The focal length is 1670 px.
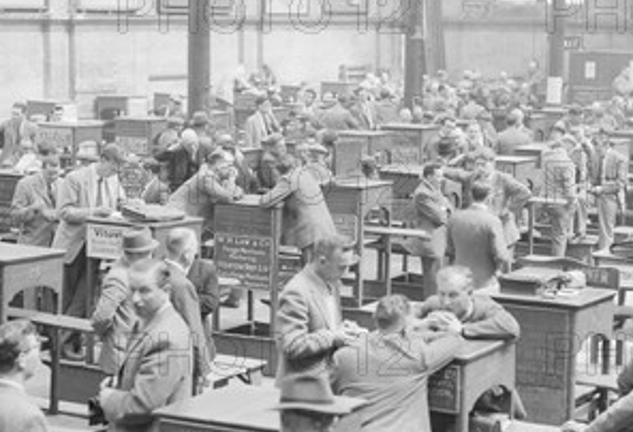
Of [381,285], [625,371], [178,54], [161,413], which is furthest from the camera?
[178,54]

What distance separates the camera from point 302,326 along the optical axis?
9224 mm

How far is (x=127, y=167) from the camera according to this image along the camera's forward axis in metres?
18.5

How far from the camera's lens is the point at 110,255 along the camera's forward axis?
43.6 feet

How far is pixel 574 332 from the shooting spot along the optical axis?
9822mm

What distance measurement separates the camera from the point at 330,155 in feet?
64.0

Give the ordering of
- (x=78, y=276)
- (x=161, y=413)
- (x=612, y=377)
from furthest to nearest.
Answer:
(x=78, y=276)
(x=612, y=377)
(x=161, y=413)

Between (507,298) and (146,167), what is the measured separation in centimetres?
860

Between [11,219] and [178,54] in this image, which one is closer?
[11,219]

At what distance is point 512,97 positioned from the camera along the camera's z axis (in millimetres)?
30546

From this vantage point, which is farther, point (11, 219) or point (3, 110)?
point (3, 110)

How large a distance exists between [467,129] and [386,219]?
3.74m

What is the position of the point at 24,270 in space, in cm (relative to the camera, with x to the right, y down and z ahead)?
(-193, 36, 1104)

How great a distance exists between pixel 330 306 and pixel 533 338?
1.35 m

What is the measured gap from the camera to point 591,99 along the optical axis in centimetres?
3674

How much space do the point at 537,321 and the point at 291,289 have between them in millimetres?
1599

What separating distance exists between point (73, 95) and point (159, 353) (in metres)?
24.1

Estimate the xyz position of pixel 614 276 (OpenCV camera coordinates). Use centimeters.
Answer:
(220, 45, 1228)

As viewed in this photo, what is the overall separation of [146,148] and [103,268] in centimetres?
860

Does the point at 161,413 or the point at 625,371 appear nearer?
the point at 161,413

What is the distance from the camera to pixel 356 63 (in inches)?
1614

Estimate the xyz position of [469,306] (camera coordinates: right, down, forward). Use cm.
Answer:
(86, 51, 931)

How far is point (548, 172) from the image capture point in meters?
18.5
